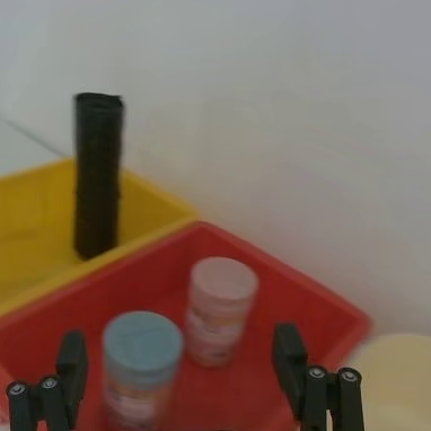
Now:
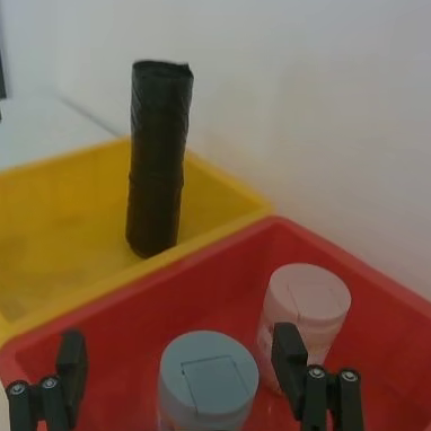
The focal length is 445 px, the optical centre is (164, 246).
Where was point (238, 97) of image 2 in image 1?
[166, 121]
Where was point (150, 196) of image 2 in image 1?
[93, 208]
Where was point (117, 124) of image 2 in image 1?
[59, 144]
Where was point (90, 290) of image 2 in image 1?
[45, 286]
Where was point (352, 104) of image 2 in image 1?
[256, 127]
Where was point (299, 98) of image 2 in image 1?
[215, 122]
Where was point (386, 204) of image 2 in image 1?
[287, 208]
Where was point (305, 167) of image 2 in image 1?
[223, 179]
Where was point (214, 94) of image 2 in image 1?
[146, 118]
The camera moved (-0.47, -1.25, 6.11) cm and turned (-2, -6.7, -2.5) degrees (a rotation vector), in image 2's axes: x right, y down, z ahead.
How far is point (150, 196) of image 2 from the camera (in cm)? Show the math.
Match in image 1: (93, 208)
Lens distortion: small
Corrected for the turn = (93, 208) rotated by (2, 6.7, 2.5) degrees = (147, 191)
Parallax in y = 191 - 196 = -5 px, too small to triangulate
Depth ≈ 34.9 cm
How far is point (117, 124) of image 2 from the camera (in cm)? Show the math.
Match in image 1: (59, 144)
Lens distortion: small
Corrected for the turn = (59, 144) rotated by (2, 6.7, 2.5) degrees = (117, 126)
Parallax in y = 126 - 124 = 2 px, too small to triangulate
Depth ≈ 59.5 cm
